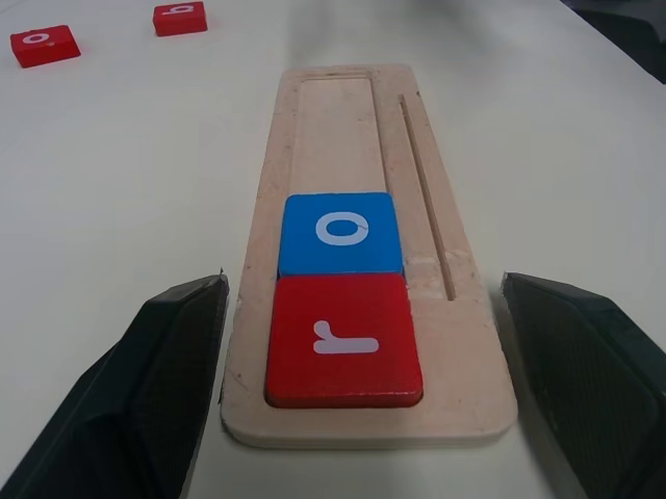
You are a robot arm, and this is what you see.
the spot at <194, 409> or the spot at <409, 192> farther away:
the spot at <409, 192>
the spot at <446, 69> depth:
0.21 m
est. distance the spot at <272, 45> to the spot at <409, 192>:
0.16 m
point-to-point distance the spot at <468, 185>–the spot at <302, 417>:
0.10 m
